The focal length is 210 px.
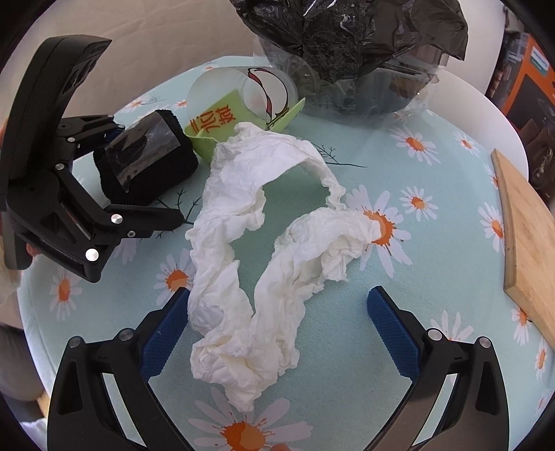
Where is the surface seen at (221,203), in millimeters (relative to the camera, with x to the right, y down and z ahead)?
(-28, -14, 108)

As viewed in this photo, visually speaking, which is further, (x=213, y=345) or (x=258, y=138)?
(x=258, y=138)

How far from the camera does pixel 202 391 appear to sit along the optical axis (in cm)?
8.7

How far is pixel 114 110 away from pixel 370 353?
27.71 inches

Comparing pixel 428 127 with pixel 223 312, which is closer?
pixel 223 312

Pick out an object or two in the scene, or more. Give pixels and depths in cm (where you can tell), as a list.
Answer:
- crumpled white paper towel [257,264]: 12.5 cm
- wooden cutting board [530,243]

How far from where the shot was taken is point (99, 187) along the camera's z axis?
0.548 ft

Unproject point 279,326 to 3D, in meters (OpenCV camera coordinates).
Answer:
(0.001, 0.045, 0.093)

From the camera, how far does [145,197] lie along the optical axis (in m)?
0.134

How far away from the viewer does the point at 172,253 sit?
0.129 m

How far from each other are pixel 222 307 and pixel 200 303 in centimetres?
1.2

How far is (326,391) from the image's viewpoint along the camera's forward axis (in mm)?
87

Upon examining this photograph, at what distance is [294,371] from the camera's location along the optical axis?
3.70 inches

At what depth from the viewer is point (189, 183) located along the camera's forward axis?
0.522ft

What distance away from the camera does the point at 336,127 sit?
0.635ft

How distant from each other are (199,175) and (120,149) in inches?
2.76

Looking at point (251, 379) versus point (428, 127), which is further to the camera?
point (428, 127)

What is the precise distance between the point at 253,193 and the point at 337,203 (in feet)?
0.175
